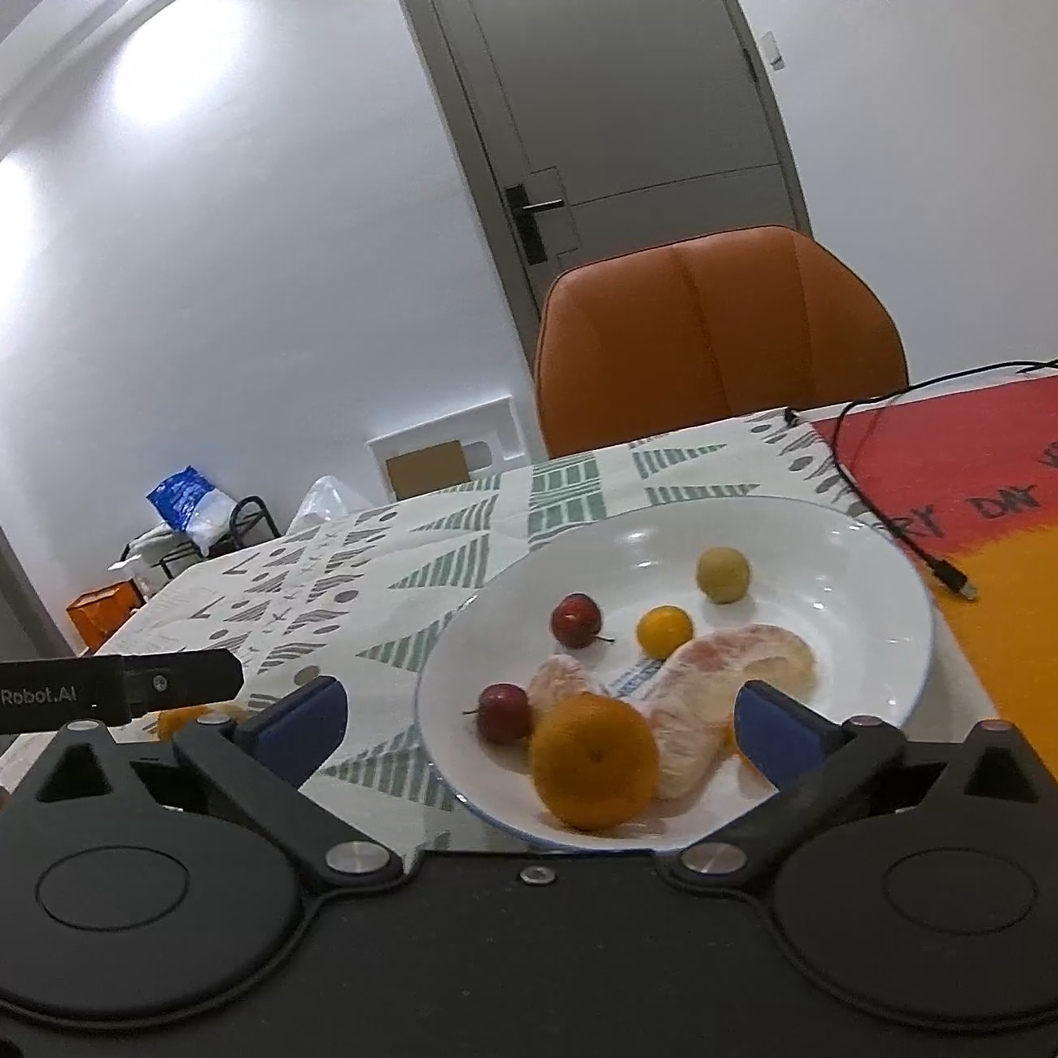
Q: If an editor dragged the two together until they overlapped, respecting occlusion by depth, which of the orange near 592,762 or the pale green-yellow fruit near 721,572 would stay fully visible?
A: The orange.
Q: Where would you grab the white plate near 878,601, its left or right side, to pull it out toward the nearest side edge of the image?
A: Right.
